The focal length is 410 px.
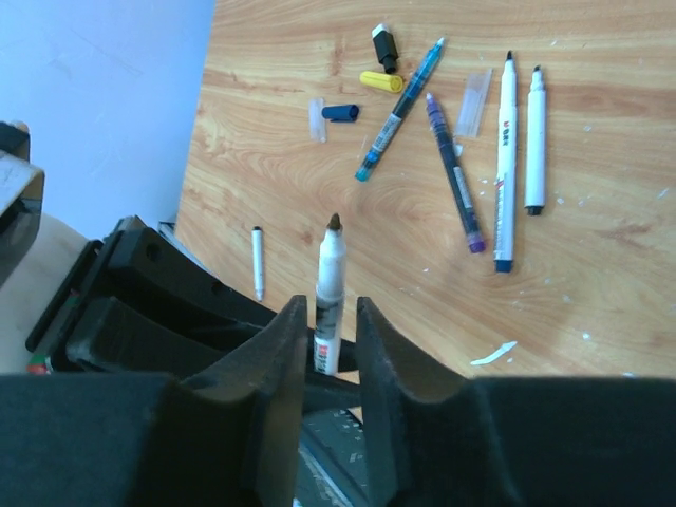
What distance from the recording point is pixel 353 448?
0.34 meters

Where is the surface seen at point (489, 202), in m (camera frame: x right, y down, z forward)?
(0.098, -0.031, 0.261)

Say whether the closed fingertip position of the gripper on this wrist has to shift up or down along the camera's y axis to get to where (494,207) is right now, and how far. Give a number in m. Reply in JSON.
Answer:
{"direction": "up", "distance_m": 0.047}

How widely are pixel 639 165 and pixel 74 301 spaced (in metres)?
0.26

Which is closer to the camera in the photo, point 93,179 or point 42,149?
point 42,149

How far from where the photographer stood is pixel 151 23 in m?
0.60

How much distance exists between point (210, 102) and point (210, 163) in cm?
8.9

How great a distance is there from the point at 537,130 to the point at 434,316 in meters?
0.14

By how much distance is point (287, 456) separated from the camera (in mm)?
99

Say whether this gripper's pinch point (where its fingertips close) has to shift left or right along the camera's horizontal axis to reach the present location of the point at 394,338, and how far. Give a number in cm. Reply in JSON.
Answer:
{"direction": "right", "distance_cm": 2.1}

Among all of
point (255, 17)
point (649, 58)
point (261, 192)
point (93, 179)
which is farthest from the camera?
point (93, 179)

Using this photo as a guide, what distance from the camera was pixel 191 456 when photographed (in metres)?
0.04

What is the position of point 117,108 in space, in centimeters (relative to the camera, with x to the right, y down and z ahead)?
(-32.9, -21.6, 61.6)

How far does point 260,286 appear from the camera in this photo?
458 mm

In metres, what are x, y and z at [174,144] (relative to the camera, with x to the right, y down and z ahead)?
(-0.268, -0.178, 0.684)

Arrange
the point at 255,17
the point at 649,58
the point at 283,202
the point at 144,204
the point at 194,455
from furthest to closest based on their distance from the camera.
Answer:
the point at 144,204 → the point at 255,17 → the point at 283,202 → the point at 649,58 → the point at 194,455

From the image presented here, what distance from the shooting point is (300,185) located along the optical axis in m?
0.42

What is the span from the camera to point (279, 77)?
17.89 inches

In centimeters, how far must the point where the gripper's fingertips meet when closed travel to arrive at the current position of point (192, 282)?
5.8

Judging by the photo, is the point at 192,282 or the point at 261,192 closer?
the point at 192,282

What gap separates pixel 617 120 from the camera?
0.21 m

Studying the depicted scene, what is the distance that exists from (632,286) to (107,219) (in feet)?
2.30

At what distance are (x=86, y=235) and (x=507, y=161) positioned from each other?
25.67 inches

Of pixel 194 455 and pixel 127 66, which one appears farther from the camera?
pixel 127 66

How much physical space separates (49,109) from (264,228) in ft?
1.24

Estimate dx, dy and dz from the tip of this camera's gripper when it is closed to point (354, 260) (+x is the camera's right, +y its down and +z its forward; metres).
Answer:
(0.023, -0.011, 0.203)

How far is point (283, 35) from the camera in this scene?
1.485 feet
